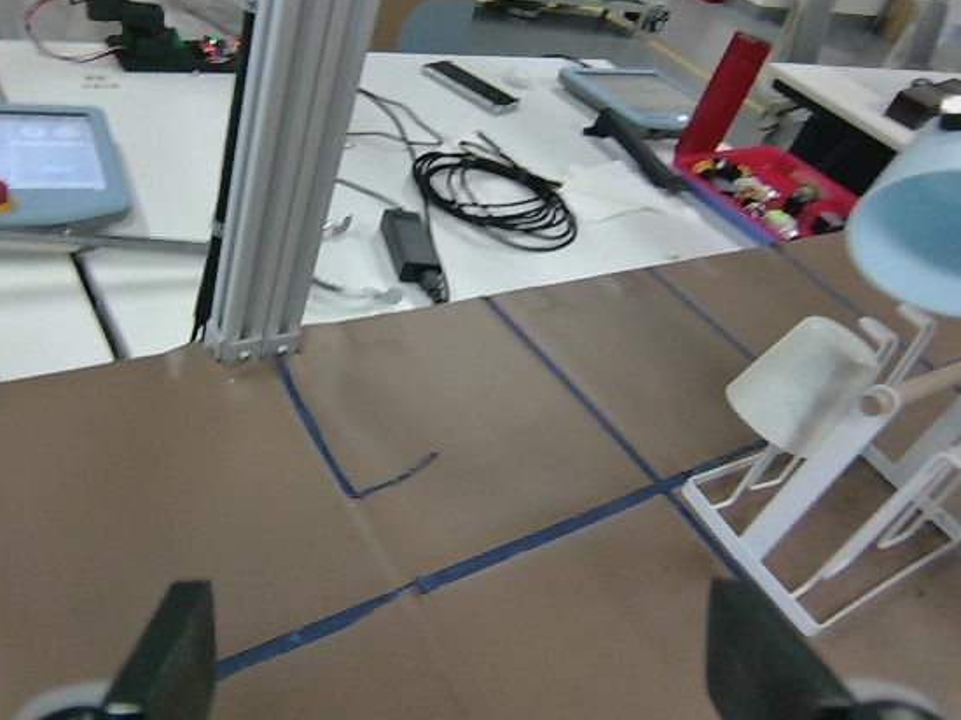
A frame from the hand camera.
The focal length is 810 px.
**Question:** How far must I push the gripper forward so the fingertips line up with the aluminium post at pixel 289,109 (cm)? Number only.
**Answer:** 33.5

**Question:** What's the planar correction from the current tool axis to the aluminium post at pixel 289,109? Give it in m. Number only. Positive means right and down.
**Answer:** (-0.084, -0.135)

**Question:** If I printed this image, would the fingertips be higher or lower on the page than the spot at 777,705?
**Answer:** higher

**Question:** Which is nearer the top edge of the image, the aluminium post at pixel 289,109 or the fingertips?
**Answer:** the aluminium post at pixel 289,109

